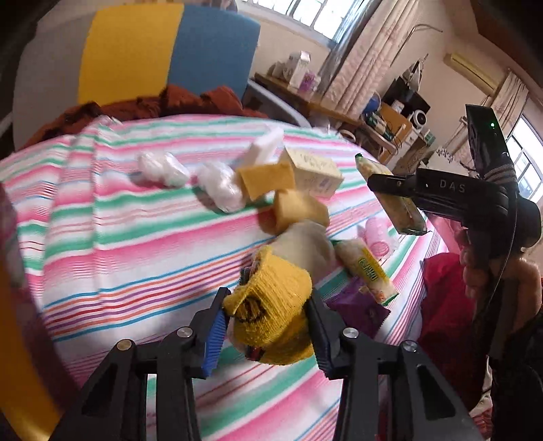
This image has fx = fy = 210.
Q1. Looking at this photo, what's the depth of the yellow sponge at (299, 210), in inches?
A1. 9.3

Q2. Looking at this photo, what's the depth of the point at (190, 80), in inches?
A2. 24.8

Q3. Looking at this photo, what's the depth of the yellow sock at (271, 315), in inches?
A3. 3.6

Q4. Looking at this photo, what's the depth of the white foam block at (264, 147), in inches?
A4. 10.6

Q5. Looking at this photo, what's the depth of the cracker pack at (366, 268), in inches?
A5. 9.3

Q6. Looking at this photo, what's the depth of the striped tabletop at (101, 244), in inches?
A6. 5.8

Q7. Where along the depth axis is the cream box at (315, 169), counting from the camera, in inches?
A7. 11.4

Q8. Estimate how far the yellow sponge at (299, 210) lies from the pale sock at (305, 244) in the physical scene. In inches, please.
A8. 2.2

